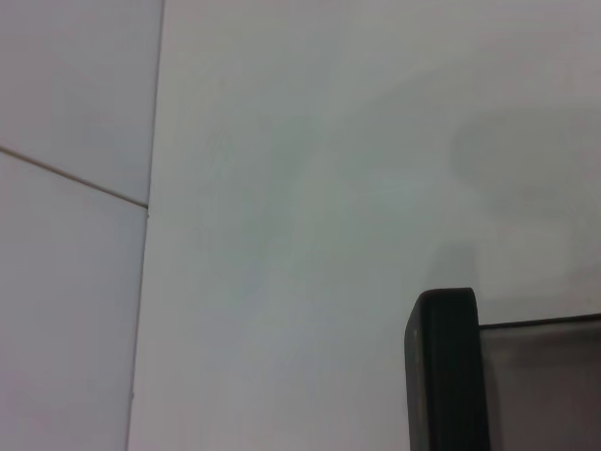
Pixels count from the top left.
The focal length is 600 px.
(1) Work out how far the point at [21, 400] is from the camera's viewpoint. Round it.
Solution: approximately 14 inches
(2) Which lies at the greater depth: the point at [159, 50] or the point at [515, 81]?
Solution: the point at [159, 50]
(3) Tell me whether the point at [175, 137] is closer to the camera than the point at [226, 258].
Solution: no
(4) What depth does the camera see the point at [198, 418] at? Round it.
Solution: approximately 15 inches
(5) What's the as-the-crow-flies distance from the point at [230, 297] to the point at [226, 258]? Round it.
Solution: approximately 1 inch
(6) what is distance of the point at [230, 297] to the camera
Round it.
Solution: approximately 15 inches
(7) Please compute the straight-line distance between the point at [175, 137] and the point at [21, 400]. Round it.
Solution: approximately 9 inches
